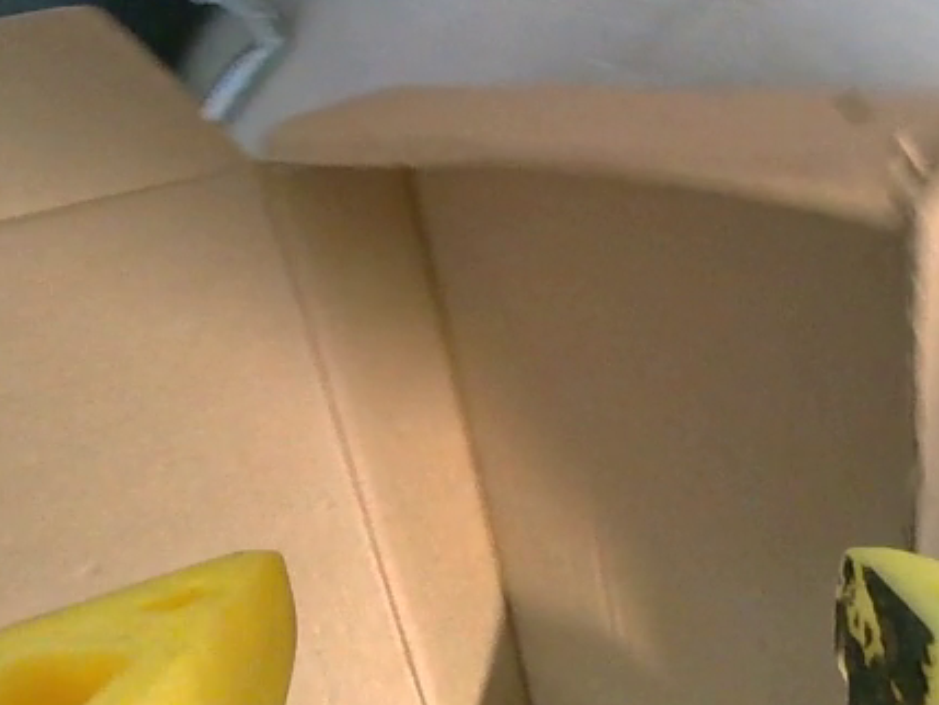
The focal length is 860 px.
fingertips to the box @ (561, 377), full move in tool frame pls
0.2 cm right, 7.7 cm down, 16.1 cm forward.

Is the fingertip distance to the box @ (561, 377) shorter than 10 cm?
No.

